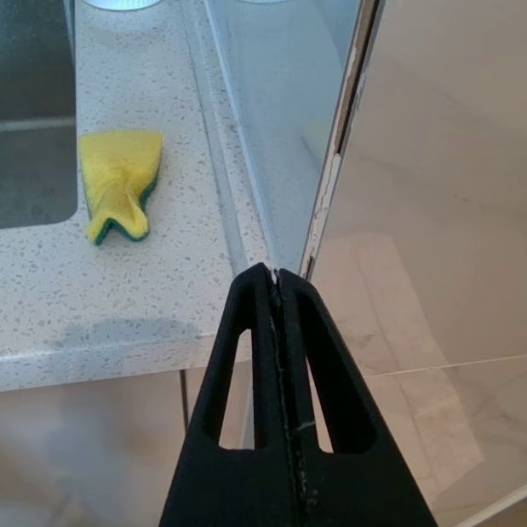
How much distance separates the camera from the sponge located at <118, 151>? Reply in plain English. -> I'd say 15.2 inches.
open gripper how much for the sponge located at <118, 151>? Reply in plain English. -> Around 1.9 inches, I'd say.
